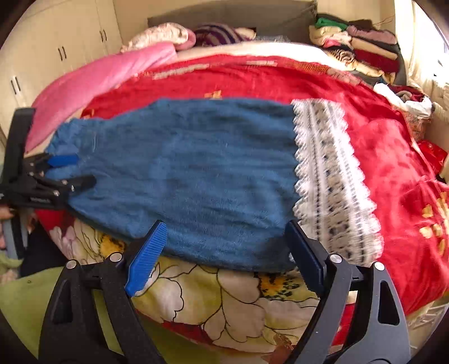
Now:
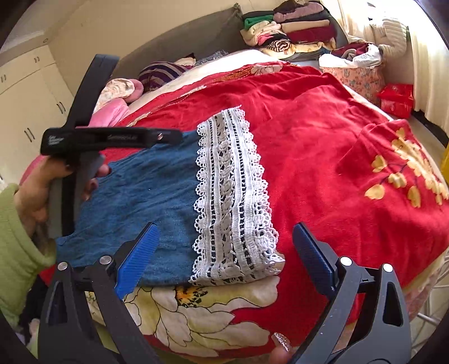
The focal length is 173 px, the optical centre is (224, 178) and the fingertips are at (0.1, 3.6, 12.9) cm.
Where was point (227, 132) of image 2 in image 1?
[329, 123]
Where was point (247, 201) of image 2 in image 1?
[361, 203]
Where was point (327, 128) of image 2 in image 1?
[397, 162]
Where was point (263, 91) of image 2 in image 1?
[346, 98]
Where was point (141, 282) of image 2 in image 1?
[208, 261]
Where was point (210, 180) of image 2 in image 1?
[312, 165]
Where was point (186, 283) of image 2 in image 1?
[279, 272]
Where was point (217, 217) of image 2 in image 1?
[322, 208]
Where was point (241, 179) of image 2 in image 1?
[349, 178]
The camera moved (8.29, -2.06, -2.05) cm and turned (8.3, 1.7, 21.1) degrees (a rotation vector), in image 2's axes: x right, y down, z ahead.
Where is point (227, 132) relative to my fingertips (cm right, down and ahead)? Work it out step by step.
Match in image 1: (329, 123)
Lens distortion: too large to triangulate
Depth ~ 20.0 cm
Right of the camera ~ 0.3 cm
Down from the camera ~ -5.5 cm
From the fingertips = (right, down, depth) - fingertips = (0.3, -5.5, 20.0) - (0.1, 3.6, 12.9) = (0.2, -9.1, 7.1) cm
Between the fingers? no
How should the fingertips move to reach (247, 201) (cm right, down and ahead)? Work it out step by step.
Match in image 1: (361, 203)
Lens distortion: too large to triangulate
Depth ~ 13.5 cm
Right of the camera = (x - centre x) * depth / focal length = (247 - 224) * 13.5 / 173 = 1.8 cm
Down from the camera = (y - centre y) * depth / focal length = (201 - 178) * 13.5 / 173 = 1.8 cm
From the fingertips = (right, down, depth) - fingertips = (1.8, 1.8, 13.5) - (0.1, 3.6, 12.9) = (1.7, -1.8, 0.6) cm
Between the fingers? maybe
